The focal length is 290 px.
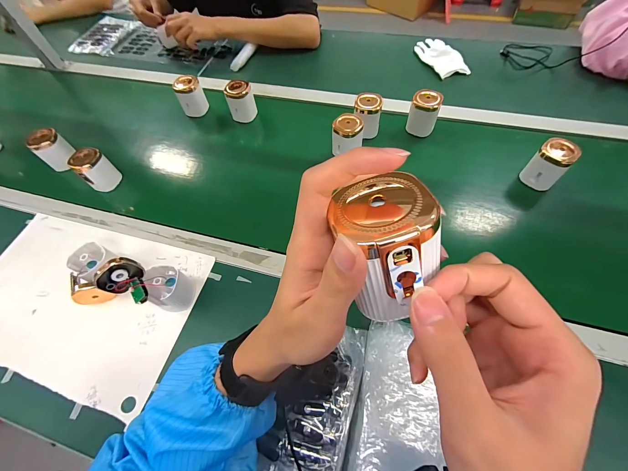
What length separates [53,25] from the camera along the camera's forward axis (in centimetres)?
95.3

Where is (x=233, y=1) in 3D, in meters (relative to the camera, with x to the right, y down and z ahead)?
(-0.250, -0.722, 0.897)

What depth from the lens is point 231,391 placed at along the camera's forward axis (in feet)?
0.753

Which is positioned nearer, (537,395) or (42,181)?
(537,395)

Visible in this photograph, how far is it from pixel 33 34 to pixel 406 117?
1016 mm

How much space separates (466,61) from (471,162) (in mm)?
332

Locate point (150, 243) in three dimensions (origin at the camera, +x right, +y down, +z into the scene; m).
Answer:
(-0.298, 0.014, 0.528)

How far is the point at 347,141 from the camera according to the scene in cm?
58.2

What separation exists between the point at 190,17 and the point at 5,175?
0.618 m

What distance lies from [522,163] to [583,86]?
0.322m

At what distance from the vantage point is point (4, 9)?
73.4cm

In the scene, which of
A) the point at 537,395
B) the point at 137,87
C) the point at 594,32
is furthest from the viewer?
the point at 137,87

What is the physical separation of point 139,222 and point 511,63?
3.119ft

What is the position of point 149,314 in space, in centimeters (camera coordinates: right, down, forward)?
(-26.3, 12.7, 46.5)

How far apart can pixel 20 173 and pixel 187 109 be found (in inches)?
19.31

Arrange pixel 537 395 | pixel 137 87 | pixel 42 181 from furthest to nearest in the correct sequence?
pixel 137 87 → pixel 42 181 → pixel 537 395

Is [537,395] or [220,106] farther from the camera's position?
[220,106]

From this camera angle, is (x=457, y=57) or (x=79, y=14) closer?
(x=457, y=57)

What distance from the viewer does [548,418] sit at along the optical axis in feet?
0.407

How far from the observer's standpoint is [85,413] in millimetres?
585

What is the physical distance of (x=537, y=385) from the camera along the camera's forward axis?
129 millimetres

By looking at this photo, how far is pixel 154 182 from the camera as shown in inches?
37.30

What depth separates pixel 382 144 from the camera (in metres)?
0.643
